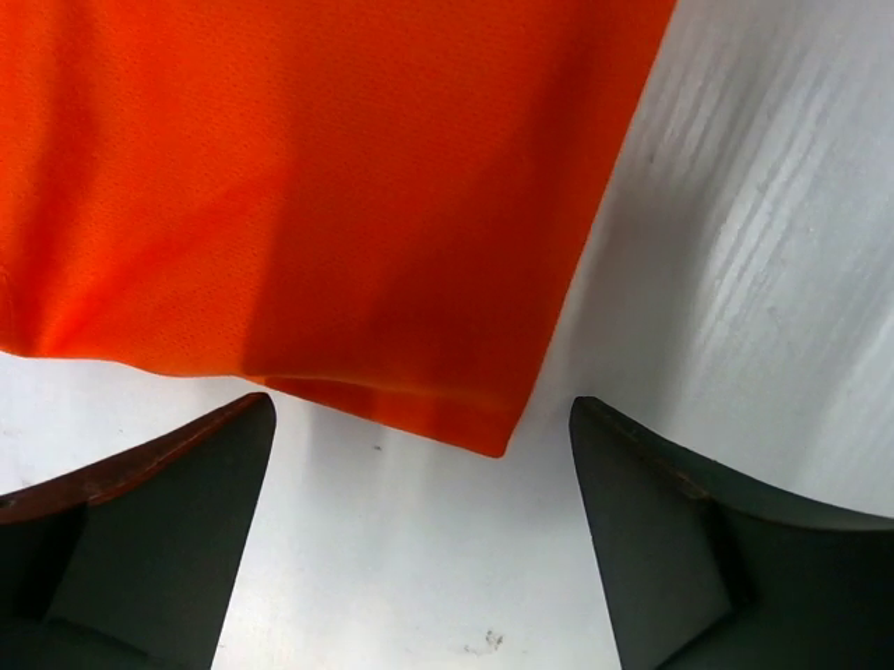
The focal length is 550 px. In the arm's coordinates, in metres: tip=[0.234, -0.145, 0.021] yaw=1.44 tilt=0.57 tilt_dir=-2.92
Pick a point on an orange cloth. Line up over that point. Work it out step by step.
Orange cloth: at (330, 201)
Where the gripper would land: (422, 403)
Gap right in the image ≈ -0.021 m
Gap up in the image ≈ 0.054 m
Image right, in the arm's axes = (cos(yaw), sin(yaw)) = (cos(1.44), sin(1.44)) = (0.130, 0.991)
Image up, in the arm's axes = (-sin(yaw), cos(yaw)) = (-0.991, 0.130)
Move = gap right × image right + gap up × image up = -0.021 × (0.130, 0.991) + 0.054 × (-0.991, 0.130) = (-0.056, -0.014) m
Goal = tip + move = (0.234, -0.145) + (-0.056, -0.014) = (0.178, -0.159) m
Length of the move = √((-0.056)² + (-0.014)²) = 0.058 m
Lined up before the move (within 0.02 m)? 0.058 ≥ 0.02, so no
